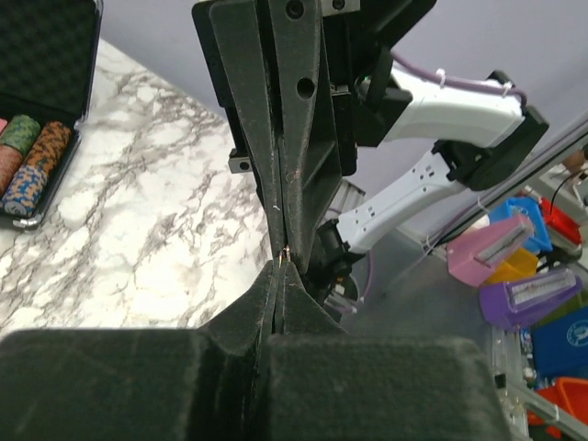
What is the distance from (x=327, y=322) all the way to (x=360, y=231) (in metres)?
0.492

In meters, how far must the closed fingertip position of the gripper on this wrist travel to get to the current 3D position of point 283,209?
0.027

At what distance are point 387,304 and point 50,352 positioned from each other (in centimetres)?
77.0

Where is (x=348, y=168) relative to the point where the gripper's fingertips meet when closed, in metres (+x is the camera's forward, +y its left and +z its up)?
(0.064, -0.037, 0.052)

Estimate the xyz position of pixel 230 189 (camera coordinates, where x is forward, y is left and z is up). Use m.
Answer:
(0.741, 0.136, 0.072)

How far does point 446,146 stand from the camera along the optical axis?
483mm

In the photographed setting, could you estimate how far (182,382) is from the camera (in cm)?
3.5

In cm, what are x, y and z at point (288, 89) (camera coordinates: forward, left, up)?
(16.2, 0.3, 6.1)

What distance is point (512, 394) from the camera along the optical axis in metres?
0.749

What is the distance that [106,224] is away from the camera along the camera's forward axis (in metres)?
0.582

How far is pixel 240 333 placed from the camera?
7.7 centimetres

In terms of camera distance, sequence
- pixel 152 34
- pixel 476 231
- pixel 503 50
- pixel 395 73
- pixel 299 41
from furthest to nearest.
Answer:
pixel 476 231, pixel 152 34, pixel 503 50, pixel 395 73, pixel 299 41

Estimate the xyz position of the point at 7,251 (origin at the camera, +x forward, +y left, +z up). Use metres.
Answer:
(0.498, 0.404, -0.037)

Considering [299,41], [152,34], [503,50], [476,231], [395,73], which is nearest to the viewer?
[299,41]

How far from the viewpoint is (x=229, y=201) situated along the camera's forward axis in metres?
0.723

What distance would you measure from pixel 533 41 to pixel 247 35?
0.636 metres

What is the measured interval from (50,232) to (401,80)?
20.91 inches

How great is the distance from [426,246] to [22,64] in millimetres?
893

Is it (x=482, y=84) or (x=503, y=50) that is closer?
(x=482, y=84)

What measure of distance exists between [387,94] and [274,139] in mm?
178

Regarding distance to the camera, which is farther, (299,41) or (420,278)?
(420,278)

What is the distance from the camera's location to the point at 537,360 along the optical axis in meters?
2.112

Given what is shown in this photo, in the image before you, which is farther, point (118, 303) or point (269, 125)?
point (118, 303)

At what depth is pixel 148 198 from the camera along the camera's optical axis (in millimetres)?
644

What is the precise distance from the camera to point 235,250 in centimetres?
66.7

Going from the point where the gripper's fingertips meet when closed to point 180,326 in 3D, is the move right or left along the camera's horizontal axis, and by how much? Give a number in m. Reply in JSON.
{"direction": "left", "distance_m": 0.170}

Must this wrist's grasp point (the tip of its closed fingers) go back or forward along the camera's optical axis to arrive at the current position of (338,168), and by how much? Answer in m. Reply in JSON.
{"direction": "forward", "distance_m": 0.059}
